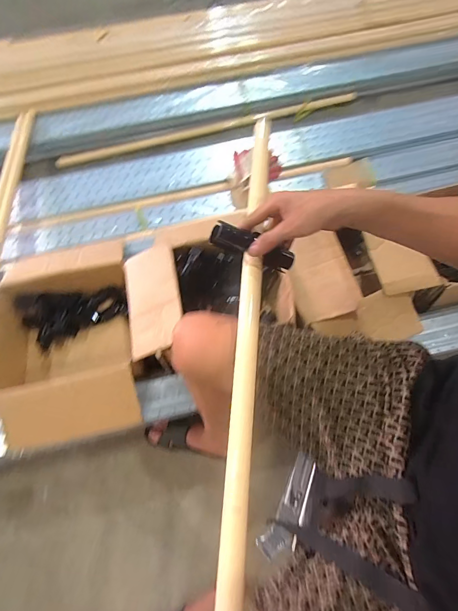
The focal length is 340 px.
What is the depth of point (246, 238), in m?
0.47
